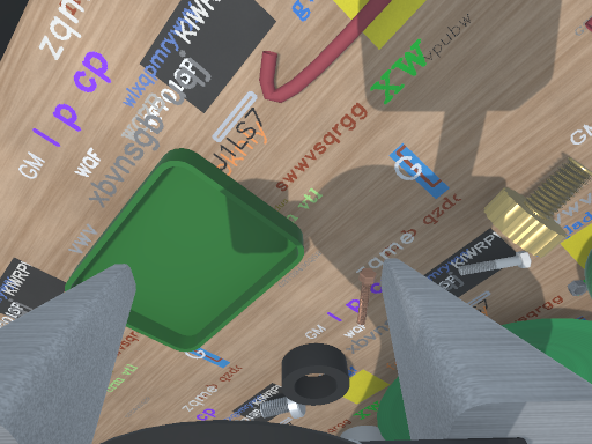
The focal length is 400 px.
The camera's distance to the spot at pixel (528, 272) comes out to 26.1 cm.
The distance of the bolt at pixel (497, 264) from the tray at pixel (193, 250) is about 18.5 cm.
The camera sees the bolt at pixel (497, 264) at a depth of 24.6 cm.
